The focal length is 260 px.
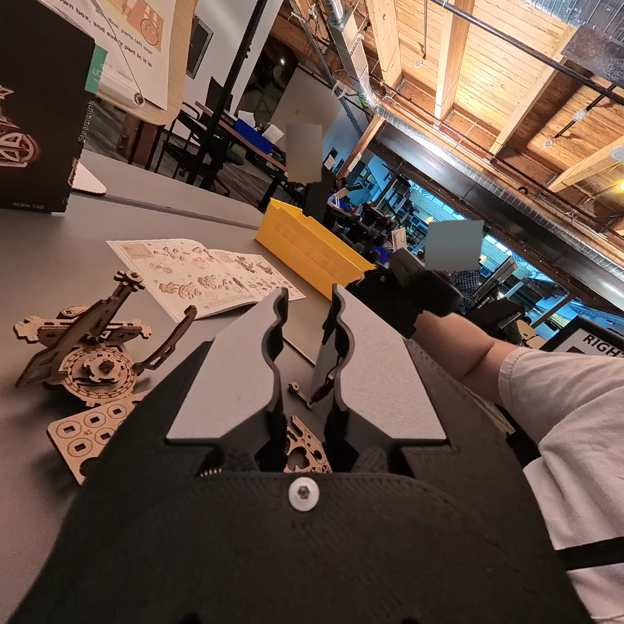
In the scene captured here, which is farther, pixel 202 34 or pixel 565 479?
pixel 202 34

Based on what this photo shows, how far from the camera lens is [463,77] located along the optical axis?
4094 mm

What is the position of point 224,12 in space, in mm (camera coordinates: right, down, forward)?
(-1302, -4439, 3876)

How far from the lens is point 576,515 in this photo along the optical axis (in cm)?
23.9

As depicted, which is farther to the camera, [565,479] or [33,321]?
[565,479]

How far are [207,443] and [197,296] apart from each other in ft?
0.924

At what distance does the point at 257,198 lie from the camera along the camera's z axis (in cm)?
480.8

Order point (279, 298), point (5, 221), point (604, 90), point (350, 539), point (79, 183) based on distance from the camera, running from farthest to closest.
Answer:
point (604, 90) → point (79, 183) → point (5, 221) → point (279, 298) → point (350, 539)

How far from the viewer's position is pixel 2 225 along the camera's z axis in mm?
235

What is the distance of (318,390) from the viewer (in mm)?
283

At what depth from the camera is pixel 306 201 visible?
1281 mm

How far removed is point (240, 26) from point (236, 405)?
20.383 ft

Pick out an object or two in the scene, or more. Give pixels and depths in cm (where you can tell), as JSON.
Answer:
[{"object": "open instruction booklet", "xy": [202, 273], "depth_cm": 35.1}, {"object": "grey table", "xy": [50, 256], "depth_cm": 24.1}, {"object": "dark box", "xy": [37, 111], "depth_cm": 22.3}, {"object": "black post", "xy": [227, 91], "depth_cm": 165.3}, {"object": "wooden plank ceiling", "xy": [473, 67], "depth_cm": 380.0}, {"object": "silver duct", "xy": [422, 135]}]

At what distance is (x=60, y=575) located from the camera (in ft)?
0.144

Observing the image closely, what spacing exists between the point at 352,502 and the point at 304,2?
661.7 centimetres

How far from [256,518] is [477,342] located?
1.504 ft

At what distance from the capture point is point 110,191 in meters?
0.401

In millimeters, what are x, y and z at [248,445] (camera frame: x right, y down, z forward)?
(-17, 35, 69)
